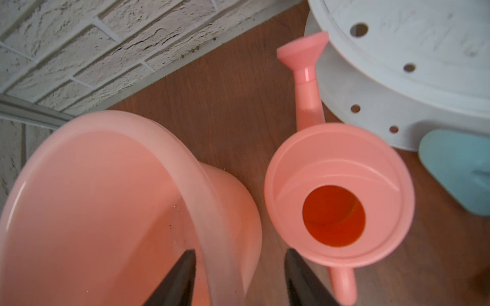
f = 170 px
What lateral and vertical jog brings the TCP onto the line toward the pink watering can @ (349, 191) in centimetres?

About 7.9 cm to the right and 1.1 cm up.

If I'm looking through this camera, how far away is the pink watering can @ (349, 191) in centimetres?

12.4 cm.

